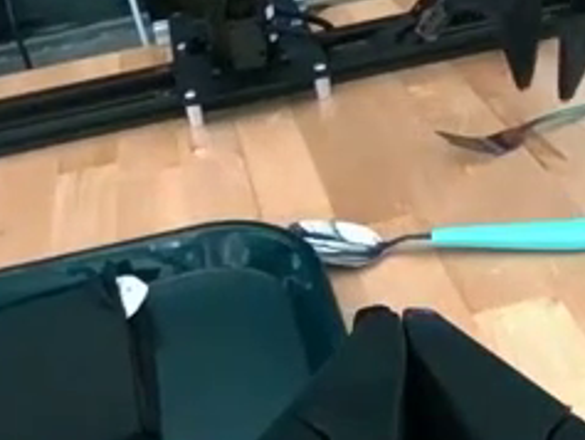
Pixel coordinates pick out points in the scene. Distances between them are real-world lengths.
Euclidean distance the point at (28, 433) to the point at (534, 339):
10.0 in
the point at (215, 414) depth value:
15.2 in
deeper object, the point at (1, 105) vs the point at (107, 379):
the point at (1, 105)
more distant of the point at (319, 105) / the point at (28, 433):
the point at (319, 105)
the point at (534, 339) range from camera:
15.8 in
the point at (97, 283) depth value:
18.5 in
